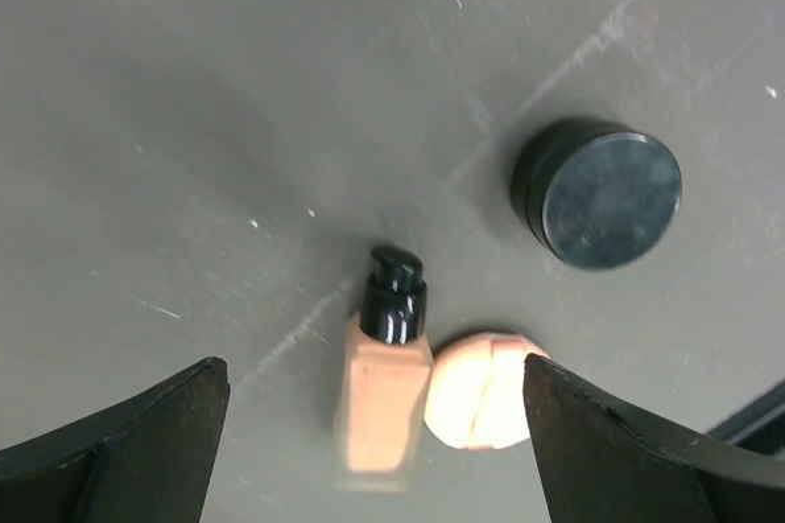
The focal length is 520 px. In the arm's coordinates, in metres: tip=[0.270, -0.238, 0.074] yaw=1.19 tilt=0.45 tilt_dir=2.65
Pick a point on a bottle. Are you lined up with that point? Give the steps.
Bottle: pixel (387, 348)
Spot straight below the gripper: (368, 311)
Error right in the picture ≈ 0.006 m
Error up in the picture ≈ -0.013 m
Picture right, in the arm's axes = (cos(yaw), sin(yaw)) = (cos(1.19), sin(1.19)) = (0.372, 0.928)
Picture up, in the arm's axes = (-sin(yaw), cos(yaw)) = (-0.928, 0.372)
Move = error right × picture right + error up × picture up = 0.006 × (0.372, 0.928) + (-0.013) × (-0.928, 0.372) = (0.014, 0.001) m
New position = tip + move = (0.270, -0.238) + (0.014, 0.001) = (0.284, -0.237) m
Distance to move = √(0.014² + 0.001²) = 0.014 m
Lined up (within 0.02 m)? 0.014 < 0.02, so yes
